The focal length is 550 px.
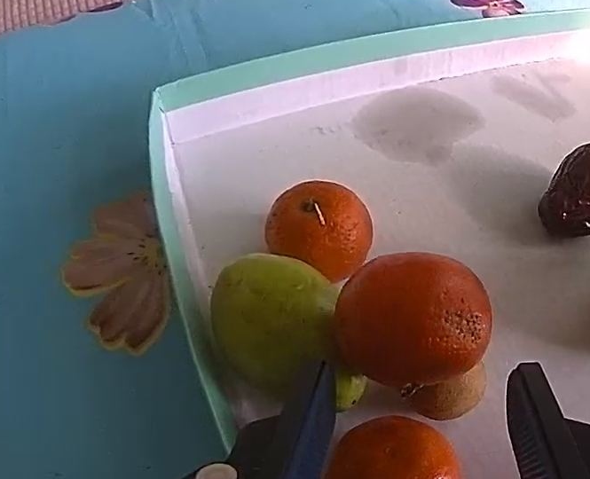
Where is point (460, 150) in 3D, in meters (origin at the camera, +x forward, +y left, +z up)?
(0.229, -0.072, 0.039)

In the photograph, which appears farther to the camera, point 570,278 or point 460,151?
point 460,151

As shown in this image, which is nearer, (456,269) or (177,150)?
(456,269)

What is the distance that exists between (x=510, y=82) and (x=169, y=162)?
17.5cm

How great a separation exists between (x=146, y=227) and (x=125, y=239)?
10 millimetres

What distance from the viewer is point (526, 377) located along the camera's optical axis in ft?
0.337

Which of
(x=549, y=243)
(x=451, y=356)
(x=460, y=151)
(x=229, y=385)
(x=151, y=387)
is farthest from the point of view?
(x=460, y=151)

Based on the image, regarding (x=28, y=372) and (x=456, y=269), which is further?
(x=28, y=372)

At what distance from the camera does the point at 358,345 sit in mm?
125

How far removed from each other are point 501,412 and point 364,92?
0.160m

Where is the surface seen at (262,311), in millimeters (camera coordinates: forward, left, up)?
(148, 9, -20)

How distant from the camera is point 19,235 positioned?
21.6cm

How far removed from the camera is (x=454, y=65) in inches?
10.13

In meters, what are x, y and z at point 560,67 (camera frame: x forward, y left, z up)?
(0.266, -0.144, 0.097)

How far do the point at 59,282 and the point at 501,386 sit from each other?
0.168 metres

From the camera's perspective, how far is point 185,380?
0.578 feet

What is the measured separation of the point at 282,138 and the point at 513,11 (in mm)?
184

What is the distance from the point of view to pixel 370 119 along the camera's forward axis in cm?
24.3

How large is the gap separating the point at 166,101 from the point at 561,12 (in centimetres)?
21.0

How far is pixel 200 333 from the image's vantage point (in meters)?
0.156

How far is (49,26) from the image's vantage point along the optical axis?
312mm

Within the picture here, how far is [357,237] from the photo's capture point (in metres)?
0.178

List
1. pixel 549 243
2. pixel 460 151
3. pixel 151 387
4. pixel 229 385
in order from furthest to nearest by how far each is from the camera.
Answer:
pixel 460 151 > pixel 549 243 > pixel 151 387 > pixel 229 385
